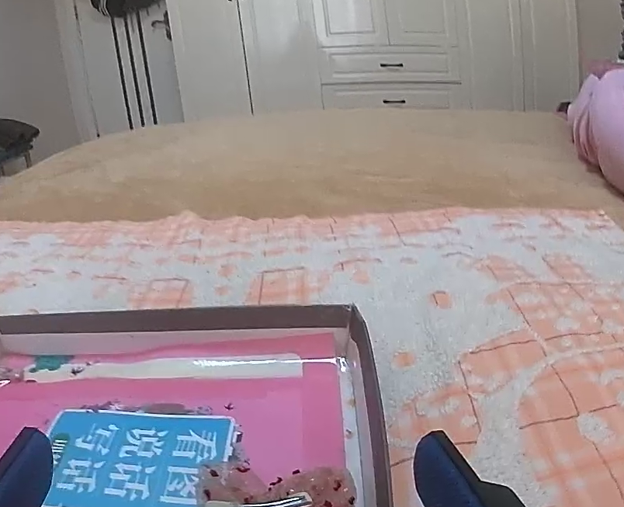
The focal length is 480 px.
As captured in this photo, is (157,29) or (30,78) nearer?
(30,78)

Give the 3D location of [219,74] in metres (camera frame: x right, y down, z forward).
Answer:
(-0.489, -1.024, 2.535)

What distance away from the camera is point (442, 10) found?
2.342m

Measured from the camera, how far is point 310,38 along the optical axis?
244.7 cm

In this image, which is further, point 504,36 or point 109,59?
point 109,59

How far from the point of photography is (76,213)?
70.3 cm

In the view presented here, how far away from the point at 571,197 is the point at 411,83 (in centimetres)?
201.8

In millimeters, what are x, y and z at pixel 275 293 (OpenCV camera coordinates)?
(-32, 35, 420)

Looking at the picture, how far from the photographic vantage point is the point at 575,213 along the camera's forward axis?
613 millimetres

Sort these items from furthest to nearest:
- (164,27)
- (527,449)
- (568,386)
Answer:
(164,27)
(568,386)
(527,449)

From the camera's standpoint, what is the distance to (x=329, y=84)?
2.542 m

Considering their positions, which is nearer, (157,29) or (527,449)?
(527,449)

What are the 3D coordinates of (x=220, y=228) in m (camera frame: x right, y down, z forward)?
(-0.109, -0.030, 0.562)

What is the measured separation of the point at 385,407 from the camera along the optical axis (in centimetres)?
28.6

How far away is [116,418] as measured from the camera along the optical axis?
0.274 m

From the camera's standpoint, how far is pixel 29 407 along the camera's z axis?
28.3 centimetres

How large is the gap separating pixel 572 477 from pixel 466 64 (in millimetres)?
2637

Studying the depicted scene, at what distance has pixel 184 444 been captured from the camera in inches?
10.11

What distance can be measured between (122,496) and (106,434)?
53 millimetres

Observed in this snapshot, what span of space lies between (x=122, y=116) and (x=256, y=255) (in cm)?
310.4

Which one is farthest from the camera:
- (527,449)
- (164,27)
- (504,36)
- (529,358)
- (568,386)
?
(164,27)

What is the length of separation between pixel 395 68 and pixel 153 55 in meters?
1.605

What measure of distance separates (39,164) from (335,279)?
1.135 meters
